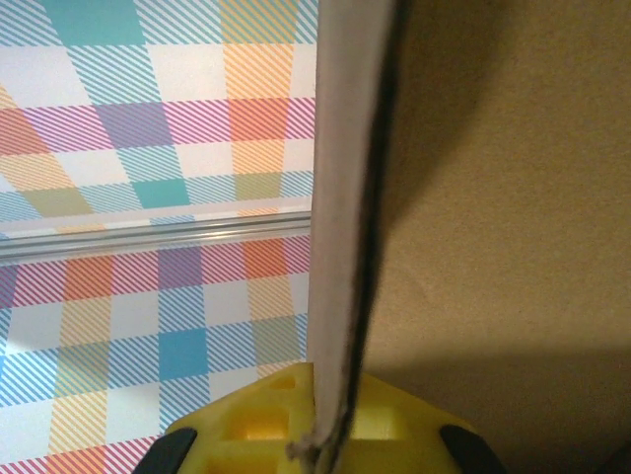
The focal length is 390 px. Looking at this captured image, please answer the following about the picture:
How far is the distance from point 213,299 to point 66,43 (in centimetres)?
49.0

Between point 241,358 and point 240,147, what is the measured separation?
38.8 cm

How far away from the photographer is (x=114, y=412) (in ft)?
2.179

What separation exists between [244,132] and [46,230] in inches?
17.97

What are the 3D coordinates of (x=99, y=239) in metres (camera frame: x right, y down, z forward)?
(-0.427, 0.002, 0.776)

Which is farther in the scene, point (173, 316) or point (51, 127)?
point (173, 316)

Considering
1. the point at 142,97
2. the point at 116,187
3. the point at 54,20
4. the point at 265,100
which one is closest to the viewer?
the point at 54,20

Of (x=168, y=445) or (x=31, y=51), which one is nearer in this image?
(x=168, y=445)

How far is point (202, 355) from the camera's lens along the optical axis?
724mm

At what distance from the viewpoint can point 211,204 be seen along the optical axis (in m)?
0.769

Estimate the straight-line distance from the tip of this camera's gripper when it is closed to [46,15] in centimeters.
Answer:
49.0

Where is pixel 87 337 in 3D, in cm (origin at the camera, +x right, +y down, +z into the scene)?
(-41.5, 18.3, 71.3)

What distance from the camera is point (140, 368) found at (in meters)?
0.700

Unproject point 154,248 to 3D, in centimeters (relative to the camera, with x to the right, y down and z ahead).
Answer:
(-32.7, 2.1, 80.6)

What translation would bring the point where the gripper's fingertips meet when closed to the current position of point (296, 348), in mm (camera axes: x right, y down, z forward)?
(-30, 177, 658)

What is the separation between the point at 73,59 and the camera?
17.54 inches

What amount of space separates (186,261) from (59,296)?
24.4 centimetres

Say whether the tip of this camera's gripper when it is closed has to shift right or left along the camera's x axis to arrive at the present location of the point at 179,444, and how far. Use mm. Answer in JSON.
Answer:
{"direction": "left", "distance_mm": 22}

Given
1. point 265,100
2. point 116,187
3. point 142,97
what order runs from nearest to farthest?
point 142,97, point 265,100, point 116,187

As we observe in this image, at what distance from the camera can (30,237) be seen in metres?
0.752

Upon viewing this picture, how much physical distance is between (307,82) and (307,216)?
0.360 m

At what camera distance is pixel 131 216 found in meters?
0.755

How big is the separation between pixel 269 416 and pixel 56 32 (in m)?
0.504

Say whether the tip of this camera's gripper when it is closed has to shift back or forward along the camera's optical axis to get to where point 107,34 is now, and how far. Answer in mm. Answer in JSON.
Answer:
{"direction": "forward", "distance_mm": 334}

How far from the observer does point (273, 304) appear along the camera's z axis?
2.574 feet

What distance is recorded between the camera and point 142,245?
798mm

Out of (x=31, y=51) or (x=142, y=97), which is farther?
(x=142, y=97)
